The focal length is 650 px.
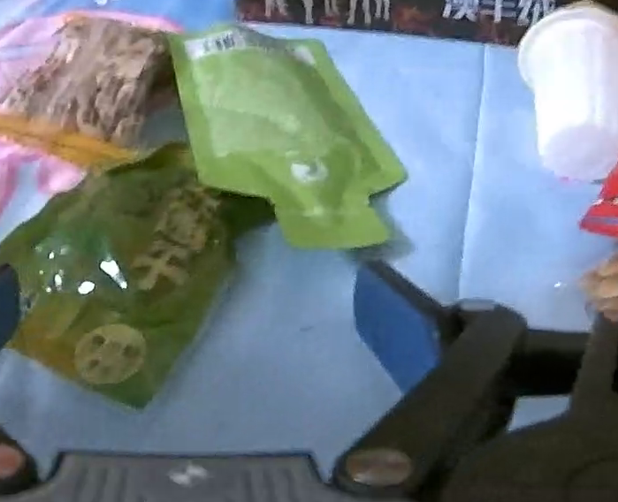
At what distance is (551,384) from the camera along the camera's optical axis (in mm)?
93

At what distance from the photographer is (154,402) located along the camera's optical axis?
152 mm

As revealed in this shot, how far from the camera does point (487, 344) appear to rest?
0.293ft

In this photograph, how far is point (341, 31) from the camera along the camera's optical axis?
27.8 cm

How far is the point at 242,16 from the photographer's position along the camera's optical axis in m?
0.290

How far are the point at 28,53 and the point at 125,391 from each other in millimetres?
201

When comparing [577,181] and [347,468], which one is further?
[577,181]

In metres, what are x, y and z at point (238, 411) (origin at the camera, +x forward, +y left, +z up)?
(0.150, 0.015, -0.038)

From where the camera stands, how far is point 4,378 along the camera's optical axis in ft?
0.508

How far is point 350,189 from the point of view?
7.65 inches

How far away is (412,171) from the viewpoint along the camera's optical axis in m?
0.205

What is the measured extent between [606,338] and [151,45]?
0.200m

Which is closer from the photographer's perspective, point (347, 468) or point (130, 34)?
point (347, 468)

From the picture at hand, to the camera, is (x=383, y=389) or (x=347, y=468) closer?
(x=347, y=468)

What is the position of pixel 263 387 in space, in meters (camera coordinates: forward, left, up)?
(0.155, 0.010, -0.033)

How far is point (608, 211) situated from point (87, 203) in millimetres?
147

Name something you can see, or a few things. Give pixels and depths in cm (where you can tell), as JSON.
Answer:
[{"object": "green pouch", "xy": [272, 123], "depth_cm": 20.9}, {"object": "white cup", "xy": [577, 87], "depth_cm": 18.5}, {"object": "see-through green snack packet", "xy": [122, 291]}]

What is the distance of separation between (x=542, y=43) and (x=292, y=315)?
119 mm
